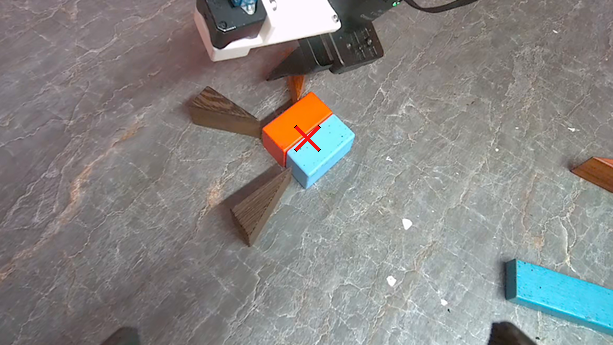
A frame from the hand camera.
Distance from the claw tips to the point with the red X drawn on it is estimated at 9 inches.
